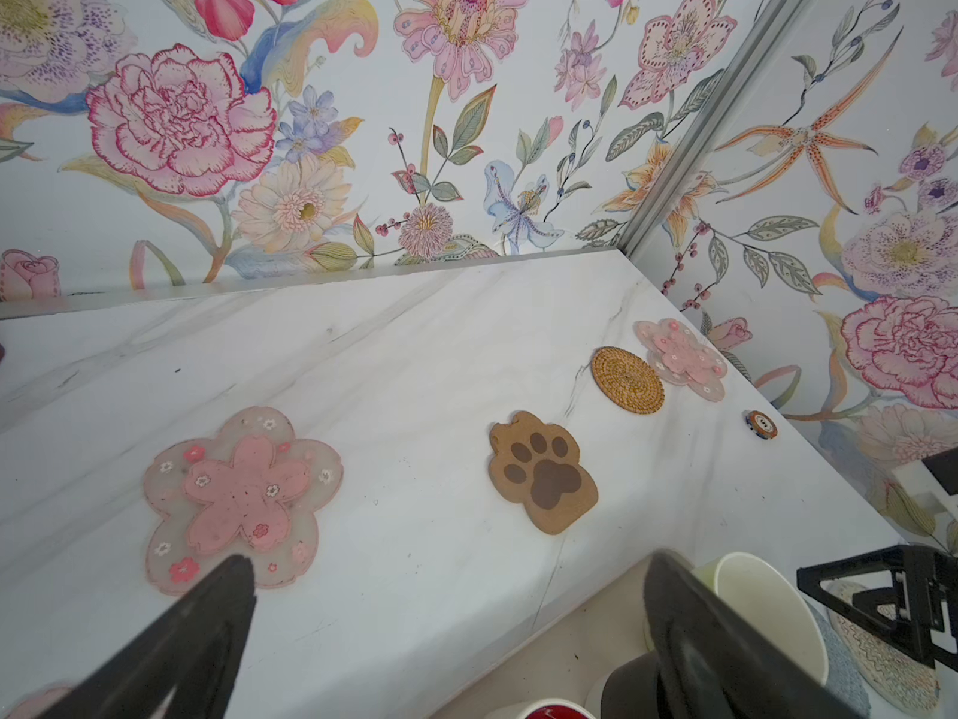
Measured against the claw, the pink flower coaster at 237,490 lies left.
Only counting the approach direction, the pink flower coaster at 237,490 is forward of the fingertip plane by 19.7cm.
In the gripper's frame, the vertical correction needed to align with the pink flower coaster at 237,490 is 16.5cm down.
